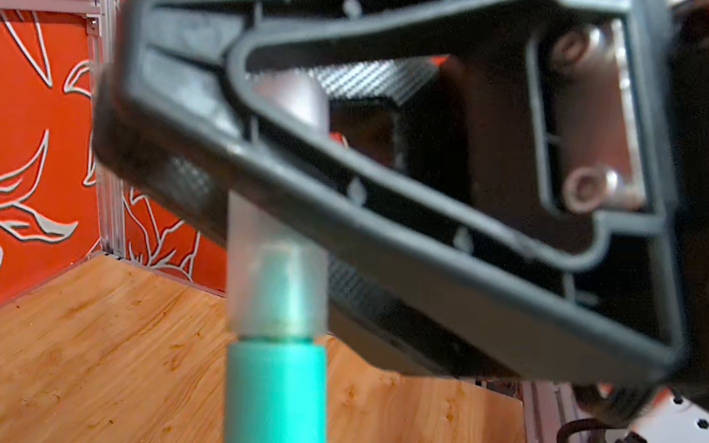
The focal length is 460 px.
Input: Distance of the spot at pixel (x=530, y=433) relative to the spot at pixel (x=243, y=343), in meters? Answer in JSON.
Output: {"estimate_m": 0.616}
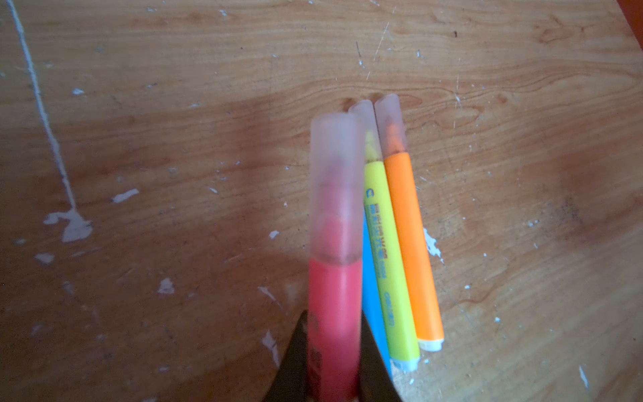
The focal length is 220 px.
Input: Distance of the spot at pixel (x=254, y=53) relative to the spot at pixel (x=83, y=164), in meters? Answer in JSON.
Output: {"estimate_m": 0.100}
